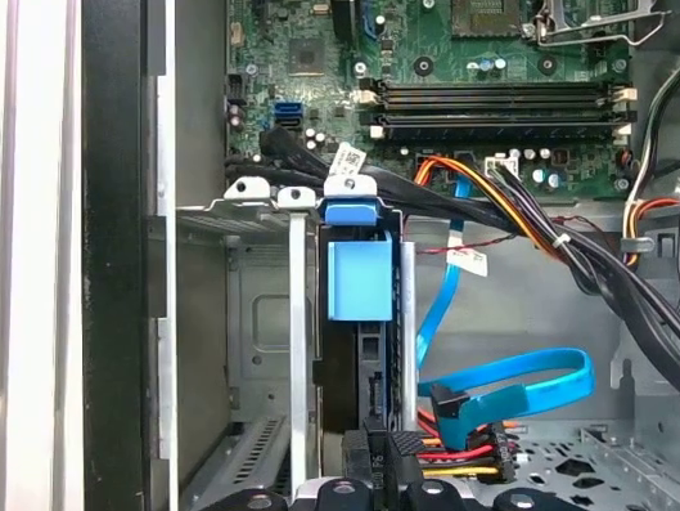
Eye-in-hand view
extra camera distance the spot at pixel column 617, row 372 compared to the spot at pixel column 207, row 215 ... 65 millimeters
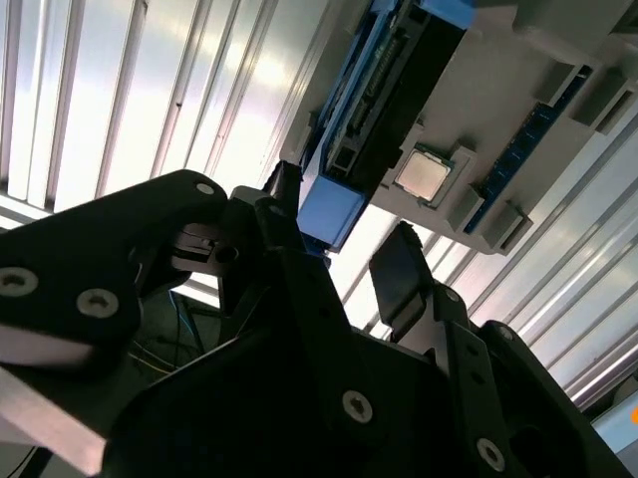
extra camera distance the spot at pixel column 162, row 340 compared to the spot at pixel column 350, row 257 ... 1161 millimeters
